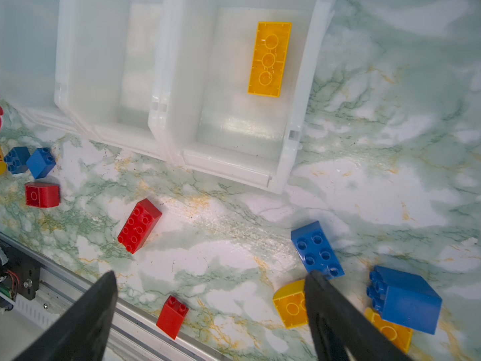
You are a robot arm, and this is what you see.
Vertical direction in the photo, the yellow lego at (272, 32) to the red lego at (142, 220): down.
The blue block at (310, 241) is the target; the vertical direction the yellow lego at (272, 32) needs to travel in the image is down.
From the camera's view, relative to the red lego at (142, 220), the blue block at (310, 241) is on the right.
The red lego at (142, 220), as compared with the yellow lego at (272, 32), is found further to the left in the image.
